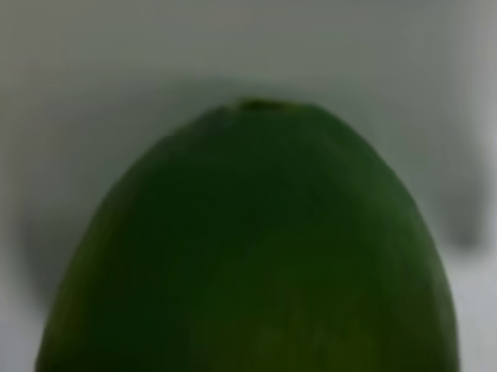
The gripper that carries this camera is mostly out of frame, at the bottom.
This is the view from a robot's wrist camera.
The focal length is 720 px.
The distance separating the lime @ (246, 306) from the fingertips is 3 cm.
